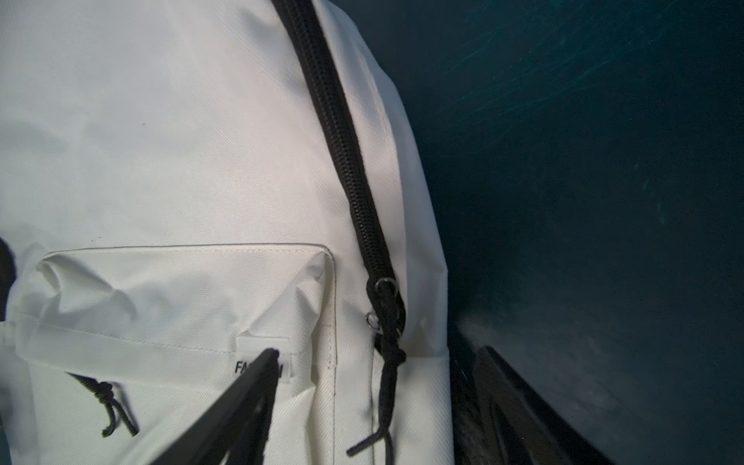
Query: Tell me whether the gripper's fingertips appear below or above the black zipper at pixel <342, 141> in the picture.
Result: below
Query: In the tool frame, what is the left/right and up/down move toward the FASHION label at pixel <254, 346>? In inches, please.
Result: 2.9 inches left, 1.5 inches down
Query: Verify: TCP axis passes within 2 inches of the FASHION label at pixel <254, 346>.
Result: no
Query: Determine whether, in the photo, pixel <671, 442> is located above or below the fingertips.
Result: below
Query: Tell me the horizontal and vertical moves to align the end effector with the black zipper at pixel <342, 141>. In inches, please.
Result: 0.7 inches left, 2.7 inches up
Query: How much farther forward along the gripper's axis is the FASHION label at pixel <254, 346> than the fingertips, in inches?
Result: 1.7 inches
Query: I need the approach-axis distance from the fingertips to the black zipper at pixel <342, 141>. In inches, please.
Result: 1.9 inches
